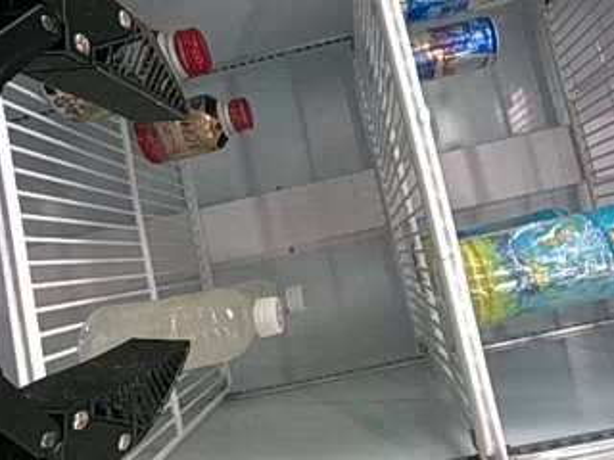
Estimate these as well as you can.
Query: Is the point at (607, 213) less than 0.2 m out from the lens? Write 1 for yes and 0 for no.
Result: 0
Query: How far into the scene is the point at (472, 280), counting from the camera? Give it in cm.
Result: 27.9 cm.
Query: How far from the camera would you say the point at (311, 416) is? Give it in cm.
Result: 44.3 cm from the camera.
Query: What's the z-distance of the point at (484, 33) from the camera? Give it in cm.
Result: The camera is 42.0 cm from the point at (484, 33).
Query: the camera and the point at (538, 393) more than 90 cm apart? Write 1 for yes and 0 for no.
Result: 0
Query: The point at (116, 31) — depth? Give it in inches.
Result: 5.5 in or so.
